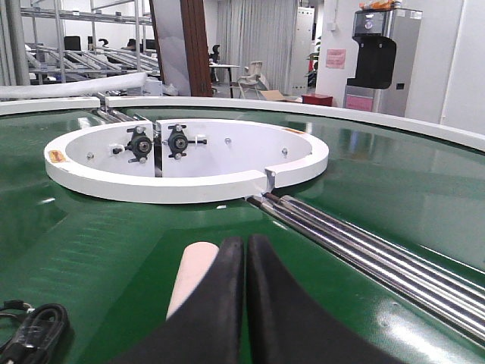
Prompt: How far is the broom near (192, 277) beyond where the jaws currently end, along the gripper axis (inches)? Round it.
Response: About 7 inches, forward only.

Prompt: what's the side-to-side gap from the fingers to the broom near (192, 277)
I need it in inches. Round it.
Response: 2 inches to the left, approximately.

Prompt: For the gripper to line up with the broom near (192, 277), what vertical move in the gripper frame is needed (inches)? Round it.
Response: Should be 6 inches down.

